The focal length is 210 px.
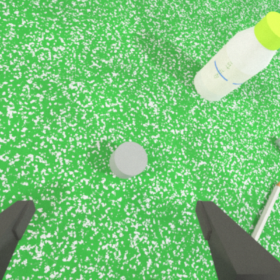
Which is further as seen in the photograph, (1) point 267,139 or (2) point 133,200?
(1) point 267,139

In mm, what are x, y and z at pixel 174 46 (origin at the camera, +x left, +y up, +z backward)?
(-44, 120, -270)

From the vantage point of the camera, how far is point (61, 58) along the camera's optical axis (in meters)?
0.211

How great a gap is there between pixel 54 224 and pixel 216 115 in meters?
0.212

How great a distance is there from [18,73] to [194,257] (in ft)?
0.783

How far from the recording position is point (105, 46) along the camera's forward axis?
0.768 feet

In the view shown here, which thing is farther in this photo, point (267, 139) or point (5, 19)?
point (267, 139)

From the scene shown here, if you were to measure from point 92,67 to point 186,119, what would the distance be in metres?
0.119

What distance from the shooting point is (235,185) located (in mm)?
236

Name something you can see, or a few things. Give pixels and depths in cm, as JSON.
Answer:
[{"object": "bottle", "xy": [243, 56], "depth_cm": 19.8}, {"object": "pencil", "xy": [266, 212], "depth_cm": 23.2}, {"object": "cylinder", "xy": [128, 160], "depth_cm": 17.9}]

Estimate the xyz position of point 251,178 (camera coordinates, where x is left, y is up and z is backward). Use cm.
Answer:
(-13.0, -4.5, -24.7)

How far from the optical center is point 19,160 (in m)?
0.171

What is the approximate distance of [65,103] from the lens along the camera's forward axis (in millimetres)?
199

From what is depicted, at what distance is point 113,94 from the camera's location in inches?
8.62

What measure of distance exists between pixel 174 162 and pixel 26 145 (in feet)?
0.466

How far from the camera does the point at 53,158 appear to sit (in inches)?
7.09

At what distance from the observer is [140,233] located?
0.186 meters
